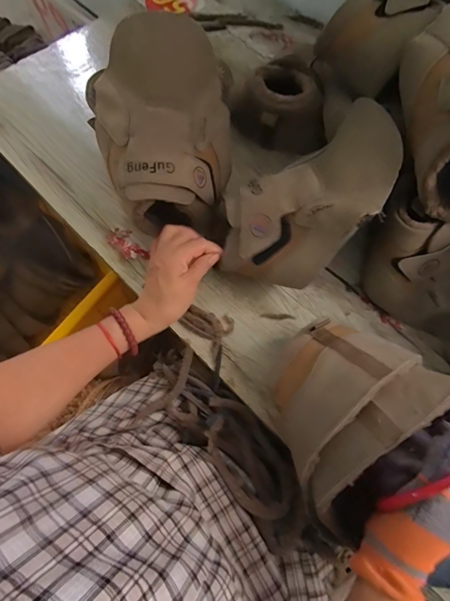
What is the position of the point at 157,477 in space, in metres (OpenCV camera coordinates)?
(-0.068, 0.177, 0.364)

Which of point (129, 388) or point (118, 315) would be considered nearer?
point (118, 315)

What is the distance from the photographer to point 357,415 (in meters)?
0.336

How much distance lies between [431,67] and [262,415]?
0.414 metres

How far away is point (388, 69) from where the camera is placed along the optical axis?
42.1 centimetres

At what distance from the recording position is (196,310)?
476 mm

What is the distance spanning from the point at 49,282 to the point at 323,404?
80.6cm

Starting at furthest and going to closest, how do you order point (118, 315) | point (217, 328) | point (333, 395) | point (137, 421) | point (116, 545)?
point (217, 328) → point (137, 421) → point (118, 315) → point (333, 395) → point (116, 545)

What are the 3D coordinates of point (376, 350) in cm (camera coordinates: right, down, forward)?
(15.3, 5.1, 36.9)

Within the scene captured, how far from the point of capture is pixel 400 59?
40.3 centimetres

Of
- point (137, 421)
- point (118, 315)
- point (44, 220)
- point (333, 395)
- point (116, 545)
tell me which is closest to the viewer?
point (116, 545)

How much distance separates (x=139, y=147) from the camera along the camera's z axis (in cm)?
44.7

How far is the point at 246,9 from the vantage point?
0.707m

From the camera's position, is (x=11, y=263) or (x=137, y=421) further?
(x=11, y=263)

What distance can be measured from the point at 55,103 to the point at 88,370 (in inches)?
18.90

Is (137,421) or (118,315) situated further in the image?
(137,421)

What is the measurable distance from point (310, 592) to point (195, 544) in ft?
0.675

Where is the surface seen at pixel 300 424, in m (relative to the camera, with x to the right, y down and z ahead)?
(0.073, 0.120, 0.352)

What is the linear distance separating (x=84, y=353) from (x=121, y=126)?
27.7cm

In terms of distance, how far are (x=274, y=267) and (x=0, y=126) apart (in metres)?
0.508

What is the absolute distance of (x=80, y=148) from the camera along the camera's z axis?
60.5cm

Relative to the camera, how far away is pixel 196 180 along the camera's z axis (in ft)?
1.504

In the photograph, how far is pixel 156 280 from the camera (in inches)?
15.77
